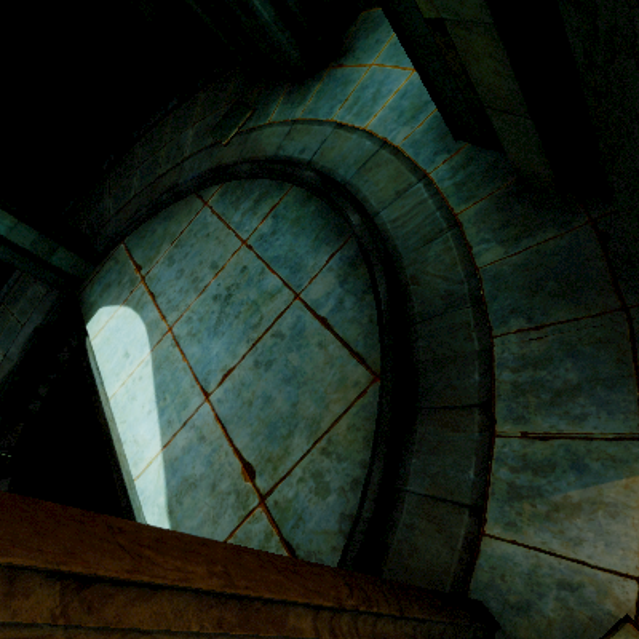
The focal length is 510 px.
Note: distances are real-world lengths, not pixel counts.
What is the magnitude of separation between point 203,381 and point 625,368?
4382 mm

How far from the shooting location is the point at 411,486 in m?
3.96

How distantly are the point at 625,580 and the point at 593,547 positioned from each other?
0.74 ft

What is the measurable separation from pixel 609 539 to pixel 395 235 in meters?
3.26

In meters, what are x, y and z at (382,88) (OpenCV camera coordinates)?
(0.79, -2.94, 6.69)

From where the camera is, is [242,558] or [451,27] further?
[451,27]

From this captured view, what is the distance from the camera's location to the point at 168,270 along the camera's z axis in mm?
7928

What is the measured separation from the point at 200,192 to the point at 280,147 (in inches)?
69.5

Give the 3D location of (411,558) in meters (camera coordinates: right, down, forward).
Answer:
(0.66, 1.75, 3.70)

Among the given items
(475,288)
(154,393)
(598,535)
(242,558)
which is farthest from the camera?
(154,393)

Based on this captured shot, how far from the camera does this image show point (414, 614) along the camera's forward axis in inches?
91.9

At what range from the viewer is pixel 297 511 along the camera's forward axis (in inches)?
178

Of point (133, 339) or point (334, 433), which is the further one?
point (133, 339)

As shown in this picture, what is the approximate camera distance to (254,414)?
212 inches

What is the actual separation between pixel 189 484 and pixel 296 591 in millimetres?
4062

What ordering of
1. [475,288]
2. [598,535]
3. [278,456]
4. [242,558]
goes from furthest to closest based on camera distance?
[278,456] > [475,288] > [598,535] > [242,558]

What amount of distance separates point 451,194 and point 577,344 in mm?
2061

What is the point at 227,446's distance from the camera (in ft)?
17.7

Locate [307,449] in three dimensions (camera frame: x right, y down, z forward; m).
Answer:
(-0.12, 1.24, 4.78)

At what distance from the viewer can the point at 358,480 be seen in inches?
170

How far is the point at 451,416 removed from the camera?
4.05m

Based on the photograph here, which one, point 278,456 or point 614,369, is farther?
point 278,456

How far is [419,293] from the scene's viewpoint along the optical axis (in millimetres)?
4801
